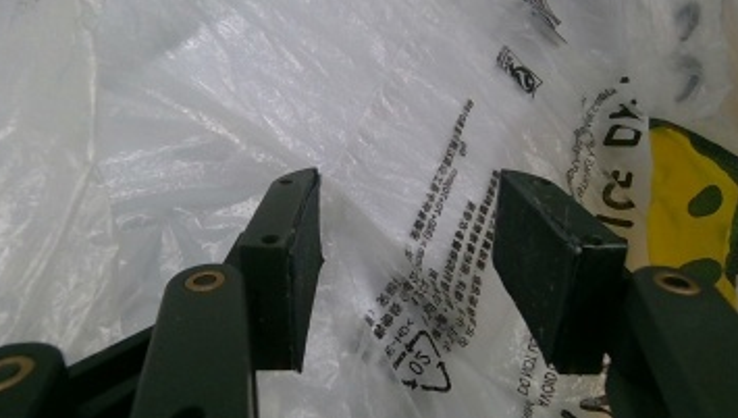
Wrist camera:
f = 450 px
What's the distance to pixel (34, 102) from the camera position? Report lengths in cm.
=> 9.8 cm
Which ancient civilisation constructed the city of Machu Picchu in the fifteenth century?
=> Machu Picchu was constructed by the Inca civilisation.
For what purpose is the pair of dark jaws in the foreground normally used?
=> Gripping and holding objects
Pixel (132, 240) or the plastic bag at (402, 138): which one is farther away from the camera?
=> The plastic bag at (402, 138)
What's the camera depth reading for pixel (381, 329)? Report lengths in cm.
=> 12.5 cm
Need depth of pixel (435, 148) from the camera. Report lengths in cm.
=> 15.0 cm
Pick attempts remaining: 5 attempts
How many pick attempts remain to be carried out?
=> 5 attempts
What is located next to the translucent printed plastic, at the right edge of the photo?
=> A yellow item with dark green spots
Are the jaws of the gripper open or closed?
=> The jaws of the gripper are open.
